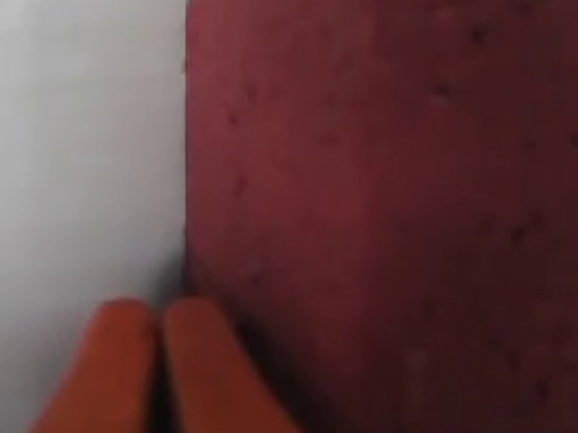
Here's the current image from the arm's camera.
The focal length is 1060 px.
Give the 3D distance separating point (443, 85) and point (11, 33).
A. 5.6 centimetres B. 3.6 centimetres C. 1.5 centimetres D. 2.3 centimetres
A

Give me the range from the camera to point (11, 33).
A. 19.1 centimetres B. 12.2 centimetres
B

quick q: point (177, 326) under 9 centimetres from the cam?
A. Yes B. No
B

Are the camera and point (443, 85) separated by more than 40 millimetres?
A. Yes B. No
A

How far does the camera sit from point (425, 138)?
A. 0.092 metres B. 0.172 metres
A

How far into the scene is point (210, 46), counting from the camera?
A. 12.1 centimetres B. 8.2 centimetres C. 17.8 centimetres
A

